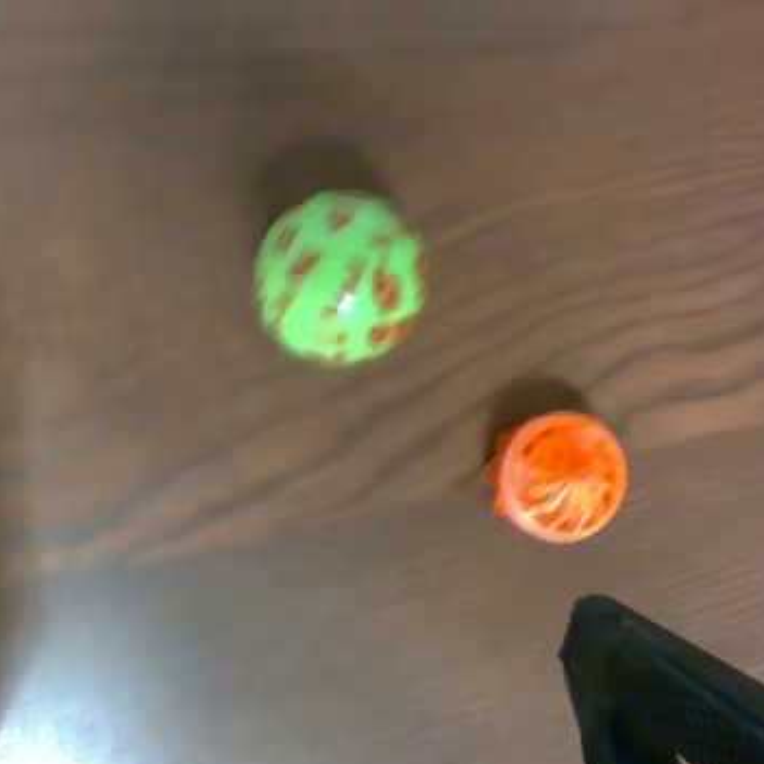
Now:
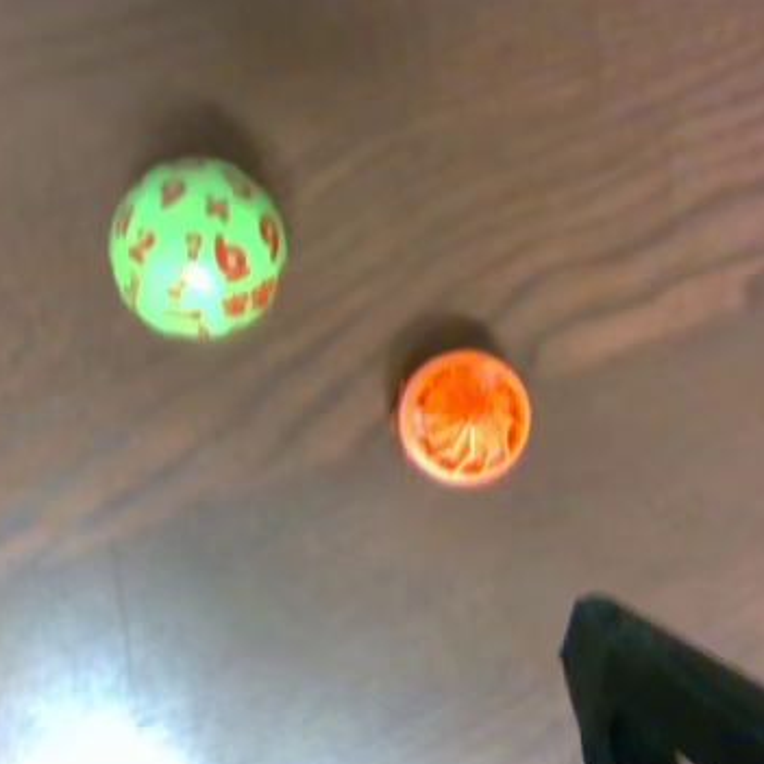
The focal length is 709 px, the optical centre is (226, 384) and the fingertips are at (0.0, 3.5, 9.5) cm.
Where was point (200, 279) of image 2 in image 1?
[354, 303]
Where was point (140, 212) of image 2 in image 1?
[305, 232]
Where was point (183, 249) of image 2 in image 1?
[344, 273]
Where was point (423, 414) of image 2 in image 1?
[525, 467]
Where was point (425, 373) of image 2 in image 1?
[532, 428]
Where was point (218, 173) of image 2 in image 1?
[383, 207]
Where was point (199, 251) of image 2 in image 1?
[361, 276]
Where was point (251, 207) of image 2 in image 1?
[412, 243]
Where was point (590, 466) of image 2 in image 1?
[670, 542]
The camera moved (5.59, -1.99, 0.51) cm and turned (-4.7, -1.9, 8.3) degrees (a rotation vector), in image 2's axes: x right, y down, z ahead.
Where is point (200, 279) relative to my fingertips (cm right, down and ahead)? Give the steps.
Same point in image 1: (354, 303)
Lens distortion: small
Without the rotation = (354, 303) rotated by (4.7, 1.9, -8.3) degrees = (363, 223)
Shift in x = 363 − 200 = 163 px
Pixels from centre = 363 − 226 = 137 px
Depth = (focal length × move right − pixels from centre × move ahead) / shift = (709 × 5.59 − 137 × 0.51) / 163 = (3963.31 − 69.87) / 163 = 3893.44 / 163 = 23.9 cm
Right of the camera = (x − centre x) × depth / focal length = (200 − 226) × 23.9 / 709 = -0.9 cm
Down from the camera = (y − centre y) × depth / focal length = (279 − 384) × 23.9 / 709 = -3.5 cm
Offset = (right, down, depth) − fingertips = (-0.9, -3.5, 23.9) − (0.0, 3.5, 9.5) = (-0.9, -7.0, 14.4) cm
Is that point where the fingertips would close? no
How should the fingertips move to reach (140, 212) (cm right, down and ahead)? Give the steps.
Same point in image 1: (305, 232)
Lens distortion: small
Without the rotation = (305, 232) rotated by (4.7, 1.9, -8.3) degrees = (303, 158)
Shift in x = 303 − 140 = 163 px
Pixels from centre = 303 − 226 = 77 px
Depth = (focal length × move right − pixels from centre × move ahead) / shift = (709 × 5.59 − 77 × 0.51) / 163 = (3963.31 − 39.27) / 163 = 3924.04 / 163 = 24.1 cm
Right of the camera = (x − centre x) × depth / focal length = (140 − 226) × 24.1 / 709 = -2.9 cm
Down from the camera = (y − centre y) × depth / focal length = (212 − 384) × 24.1 / 709 = -5.8 cm
Offset = (right, down, depth) − fingertips = (-2.9, -5.8, 24.1) − (0.0, 3.5, 9.5) = (-2.9, -9.3, 14.6) cm
Is that point where the fingertips would close? no
